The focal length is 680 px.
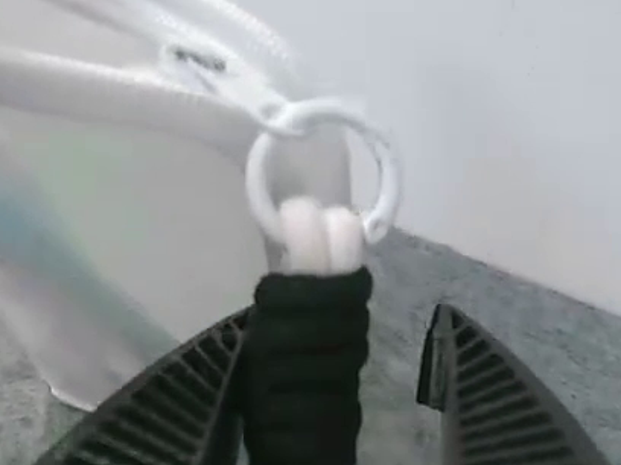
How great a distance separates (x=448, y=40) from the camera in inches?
13.82

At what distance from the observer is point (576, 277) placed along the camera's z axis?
14.44 inches

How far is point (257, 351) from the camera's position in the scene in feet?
0.36

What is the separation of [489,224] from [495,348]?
27.9cm

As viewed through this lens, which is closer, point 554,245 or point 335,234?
point 335,234

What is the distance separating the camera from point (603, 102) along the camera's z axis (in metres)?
0.32

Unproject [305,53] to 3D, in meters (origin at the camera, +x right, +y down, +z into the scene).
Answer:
(-0.003, -0.107, 0.403)

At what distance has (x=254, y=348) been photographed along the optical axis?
0.11m

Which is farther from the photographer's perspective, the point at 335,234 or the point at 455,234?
the point at 455,234

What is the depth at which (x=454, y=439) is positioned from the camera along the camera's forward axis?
0.09m

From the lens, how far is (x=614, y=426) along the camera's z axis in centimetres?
28.6

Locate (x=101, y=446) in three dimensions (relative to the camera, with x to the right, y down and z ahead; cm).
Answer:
(-2.7, 2.7, 9.0)

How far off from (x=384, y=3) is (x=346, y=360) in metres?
0.29

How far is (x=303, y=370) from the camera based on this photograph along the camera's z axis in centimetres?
11.0

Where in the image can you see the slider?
(192, 63)

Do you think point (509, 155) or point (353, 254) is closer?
point (353, 254)

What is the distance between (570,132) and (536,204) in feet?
0.15

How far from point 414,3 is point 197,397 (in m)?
0.30
